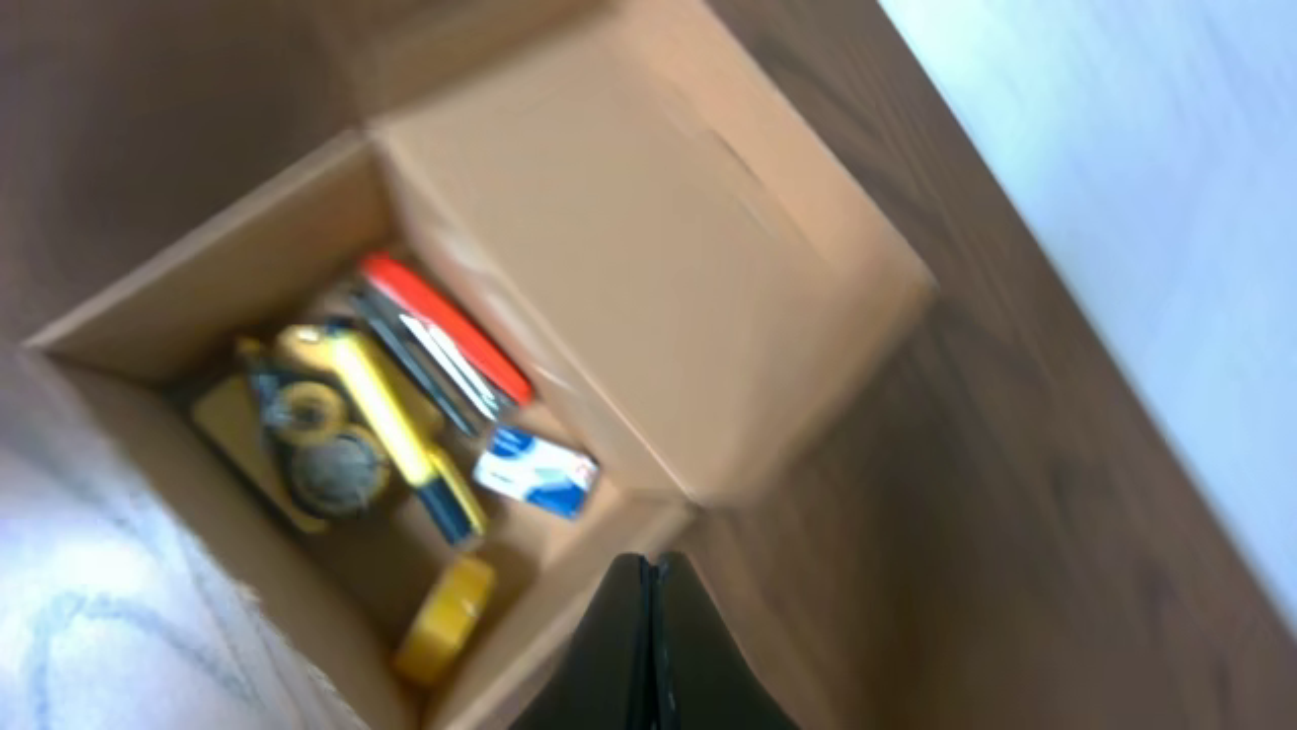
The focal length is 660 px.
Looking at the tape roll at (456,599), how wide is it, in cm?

2.2 cm.

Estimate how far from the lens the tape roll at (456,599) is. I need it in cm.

27.2 cm.

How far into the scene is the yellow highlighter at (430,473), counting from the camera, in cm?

29.5 cm.

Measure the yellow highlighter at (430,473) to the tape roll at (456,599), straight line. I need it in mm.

57 mm.

